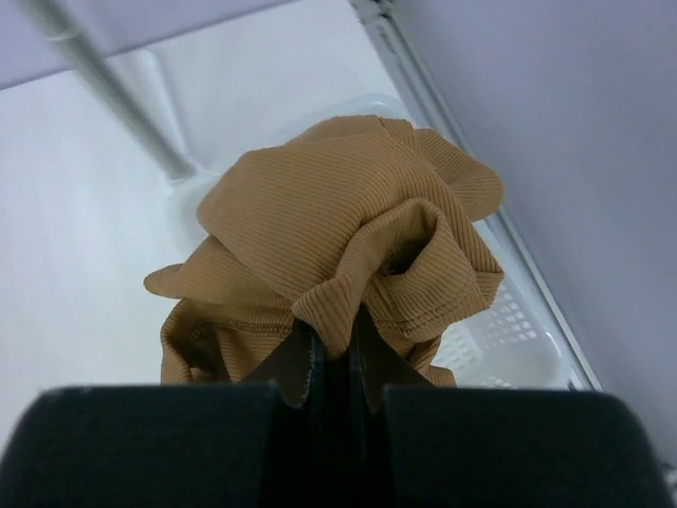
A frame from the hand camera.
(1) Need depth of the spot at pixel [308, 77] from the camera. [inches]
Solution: 22.1 in
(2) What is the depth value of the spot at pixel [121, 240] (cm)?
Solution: 48.5 cm
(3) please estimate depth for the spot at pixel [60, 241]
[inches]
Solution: 18.8 in
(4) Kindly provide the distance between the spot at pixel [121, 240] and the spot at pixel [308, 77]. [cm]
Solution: 32.0 cm
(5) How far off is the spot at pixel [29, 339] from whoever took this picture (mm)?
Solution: 450 mm
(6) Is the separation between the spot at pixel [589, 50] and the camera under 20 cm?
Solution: Nope
